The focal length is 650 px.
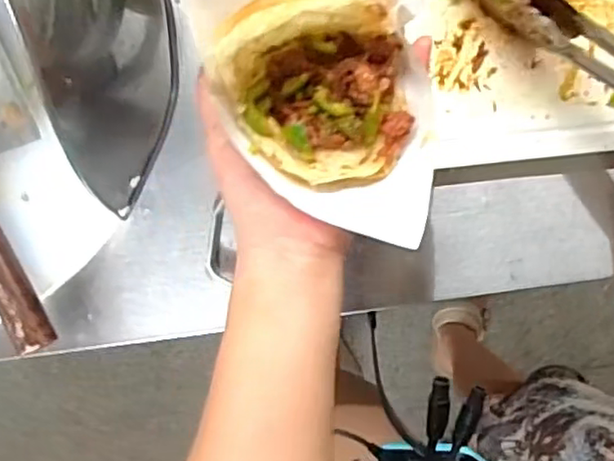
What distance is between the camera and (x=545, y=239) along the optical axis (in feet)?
1.460

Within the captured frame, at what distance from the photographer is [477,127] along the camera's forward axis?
432 millimetres

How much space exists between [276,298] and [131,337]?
233mm

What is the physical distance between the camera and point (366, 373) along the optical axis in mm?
1269

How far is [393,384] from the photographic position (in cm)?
124.9

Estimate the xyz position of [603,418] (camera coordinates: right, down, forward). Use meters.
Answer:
(0.275, 0.173, 0.569)

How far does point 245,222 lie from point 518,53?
22.3 cm

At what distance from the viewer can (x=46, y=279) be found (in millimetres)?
486

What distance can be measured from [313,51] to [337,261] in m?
0.117

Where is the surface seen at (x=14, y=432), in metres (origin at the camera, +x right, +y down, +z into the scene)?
(-0.589, 0.415, 1.446)

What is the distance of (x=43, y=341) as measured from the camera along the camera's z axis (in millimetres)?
474

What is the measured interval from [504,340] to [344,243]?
41.61 inches

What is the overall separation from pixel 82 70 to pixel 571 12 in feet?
1.062

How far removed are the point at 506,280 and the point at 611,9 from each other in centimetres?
20.0

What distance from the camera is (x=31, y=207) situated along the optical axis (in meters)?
0.487

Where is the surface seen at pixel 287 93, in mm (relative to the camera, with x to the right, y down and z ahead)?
(-8, -72, 346)

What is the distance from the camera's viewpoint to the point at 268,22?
29.0 centimetres

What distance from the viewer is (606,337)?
124.7 cm
